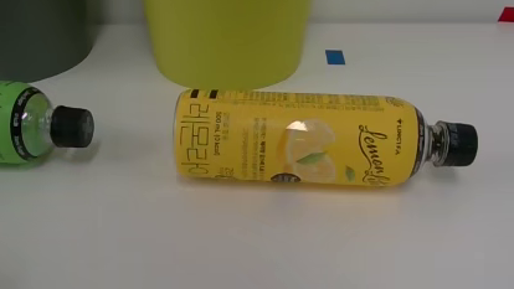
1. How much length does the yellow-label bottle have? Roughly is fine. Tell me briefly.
Maybe 208 millimeters.
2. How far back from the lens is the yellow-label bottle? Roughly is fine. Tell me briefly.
Around 323 millimeters.
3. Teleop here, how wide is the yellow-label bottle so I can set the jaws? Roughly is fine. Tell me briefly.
The yellow-label bottle: about 61 millimeters.
